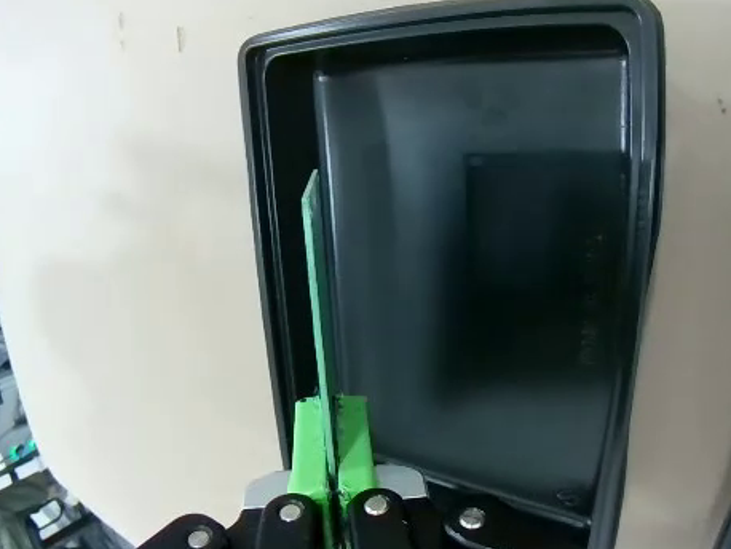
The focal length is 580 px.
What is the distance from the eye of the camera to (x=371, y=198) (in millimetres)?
213

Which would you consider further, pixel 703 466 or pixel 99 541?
pixel 99 541

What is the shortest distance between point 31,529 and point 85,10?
2621 mm

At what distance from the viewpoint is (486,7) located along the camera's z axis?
0.461 feet

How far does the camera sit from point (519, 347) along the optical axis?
7.58 inches

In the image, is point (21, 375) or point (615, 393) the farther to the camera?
point (21, 375)

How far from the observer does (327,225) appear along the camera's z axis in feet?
0.735

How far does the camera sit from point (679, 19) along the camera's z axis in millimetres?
136

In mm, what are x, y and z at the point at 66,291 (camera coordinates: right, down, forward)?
(-225, 12, 395)

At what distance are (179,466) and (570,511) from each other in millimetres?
263

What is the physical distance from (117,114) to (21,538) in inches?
100.27

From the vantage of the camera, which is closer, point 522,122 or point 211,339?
point 522,122

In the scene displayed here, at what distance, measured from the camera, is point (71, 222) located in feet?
1.189

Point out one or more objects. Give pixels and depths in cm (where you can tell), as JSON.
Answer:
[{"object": "ESD tray", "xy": [524, 307], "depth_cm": 18.8}, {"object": "BCB", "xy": [315, 291]}]

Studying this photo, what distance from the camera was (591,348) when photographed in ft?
0.579

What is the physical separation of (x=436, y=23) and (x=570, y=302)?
0.095m

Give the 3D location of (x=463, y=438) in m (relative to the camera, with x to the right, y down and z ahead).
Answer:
(0.038, 0.063, 0.216)

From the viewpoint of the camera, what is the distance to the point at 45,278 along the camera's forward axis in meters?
0.414
